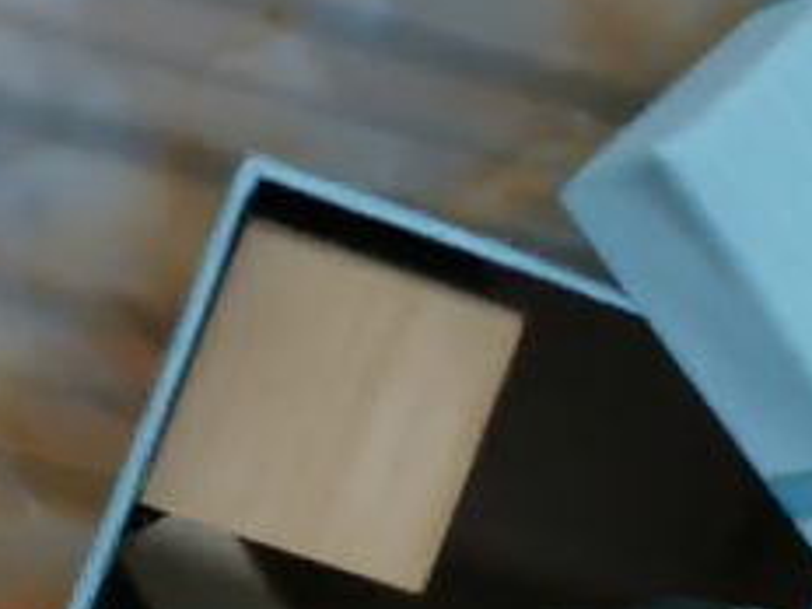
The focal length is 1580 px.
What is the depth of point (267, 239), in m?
0.307
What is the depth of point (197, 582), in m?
0.353
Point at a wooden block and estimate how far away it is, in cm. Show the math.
Position in the image: (330, 418)
Opposite edges: (192, 356), (471, 460)
Apparent size = sqrt((471 - 192)**2 + (460 - 356)**2) = 298 px
Physical size ~ 5.8 cm
Distance from the camera = focal length * physical size / apparent size = 1580 * 5.8 / 298 = 30.8 cm
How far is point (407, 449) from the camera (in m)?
0.308
